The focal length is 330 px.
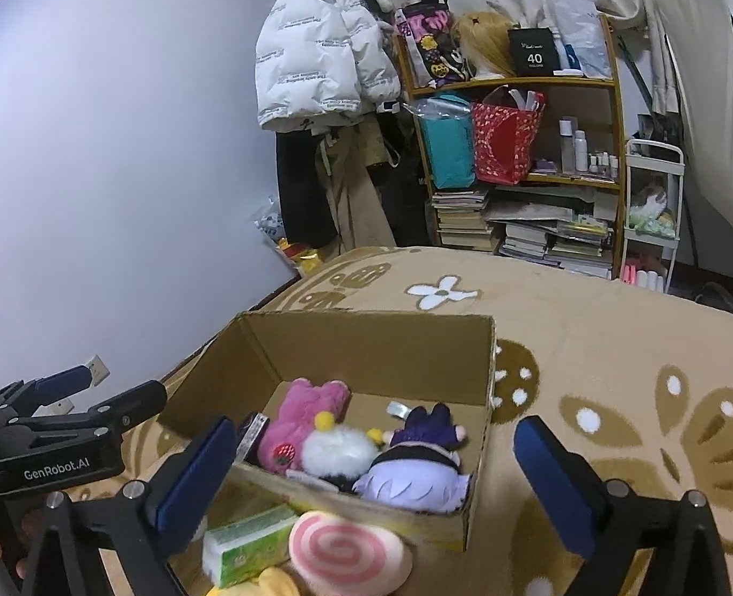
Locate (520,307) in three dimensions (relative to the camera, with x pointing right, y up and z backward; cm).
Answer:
(20.1, -1.0, -40.0)

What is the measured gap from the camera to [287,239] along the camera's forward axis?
1.255m

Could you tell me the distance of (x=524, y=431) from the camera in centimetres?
9.4

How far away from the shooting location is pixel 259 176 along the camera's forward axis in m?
1.260

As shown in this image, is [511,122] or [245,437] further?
[511,122]

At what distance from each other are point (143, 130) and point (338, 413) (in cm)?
120.8

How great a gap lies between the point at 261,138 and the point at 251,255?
19.61 inches

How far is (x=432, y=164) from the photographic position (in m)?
1.068

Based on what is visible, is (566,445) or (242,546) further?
(566,445)

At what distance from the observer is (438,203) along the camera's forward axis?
1.143 meters

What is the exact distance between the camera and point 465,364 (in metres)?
0.257

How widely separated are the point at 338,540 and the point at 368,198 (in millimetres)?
1141

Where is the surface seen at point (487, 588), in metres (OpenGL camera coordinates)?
(0.084, -0.201, -0.153)

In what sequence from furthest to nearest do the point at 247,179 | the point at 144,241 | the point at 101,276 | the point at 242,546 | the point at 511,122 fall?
the point at 247,179 → the point at 144,241 → the point at 101,276 → the point at 511,122 → the point at 242,546

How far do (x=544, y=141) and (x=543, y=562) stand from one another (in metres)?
1.194

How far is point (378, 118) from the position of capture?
3.662 ft

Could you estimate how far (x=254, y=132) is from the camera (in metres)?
1.195

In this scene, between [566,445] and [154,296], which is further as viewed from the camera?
[154,296]

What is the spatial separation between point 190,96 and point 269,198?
0.567 m

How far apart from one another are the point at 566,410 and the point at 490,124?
870 millimetres

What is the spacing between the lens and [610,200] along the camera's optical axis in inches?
32.88

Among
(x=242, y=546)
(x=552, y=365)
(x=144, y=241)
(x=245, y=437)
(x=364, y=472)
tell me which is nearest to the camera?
(x=242, y=546)

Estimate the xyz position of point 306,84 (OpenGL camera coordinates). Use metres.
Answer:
(-0.170, 0.597, -0.776)
